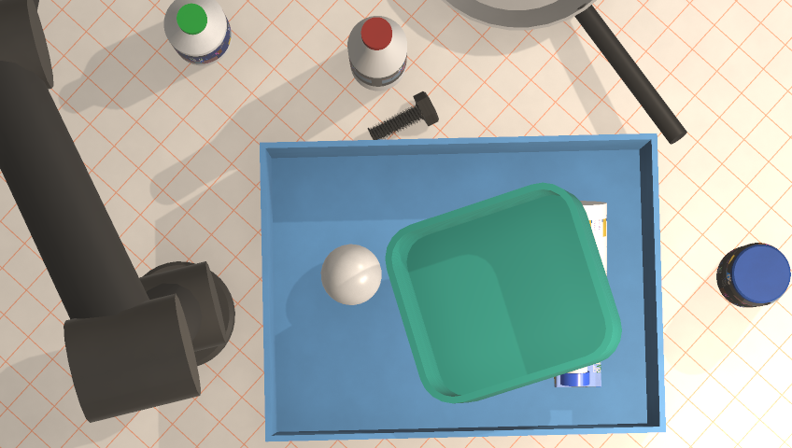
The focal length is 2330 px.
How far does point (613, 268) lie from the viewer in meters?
2.455

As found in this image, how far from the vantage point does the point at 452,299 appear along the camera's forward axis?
7.742 feet

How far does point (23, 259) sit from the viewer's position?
2.458 meters

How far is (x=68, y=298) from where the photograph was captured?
1898 millimetres

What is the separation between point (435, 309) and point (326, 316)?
0.145m

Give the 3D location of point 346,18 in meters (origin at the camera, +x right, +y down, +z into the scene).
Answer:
(-0.053, -0.218, 2.473)

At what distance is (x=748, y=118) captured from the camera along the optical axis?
2.467 meters

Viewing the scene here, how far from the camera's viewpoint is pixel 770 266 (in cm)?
235.5

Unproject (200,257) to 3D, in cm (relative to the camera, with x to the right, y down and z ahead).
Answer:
(-20.6, 3.5, 245.8)

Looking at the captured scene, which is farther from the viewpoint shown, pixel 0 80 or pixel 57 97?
pixel 57 97

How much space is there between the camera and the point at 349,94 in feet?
8.098

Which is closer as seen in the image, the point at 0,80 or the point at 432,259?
the point at 0,80

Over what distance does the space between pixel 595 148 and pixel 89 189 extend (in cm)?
68.8

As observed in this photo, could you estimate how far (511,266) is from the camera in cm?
234.9

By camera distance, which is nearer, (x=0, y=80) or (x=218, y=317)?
(x=0, y=80)

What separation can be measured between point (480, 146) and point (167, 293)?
0.389 meters

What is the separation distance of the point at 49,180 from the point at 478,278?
0.573 metres

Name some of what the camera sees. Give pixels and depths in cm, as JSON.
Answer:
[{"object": "bolt", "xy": [407, 118], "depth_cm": 244.5}]
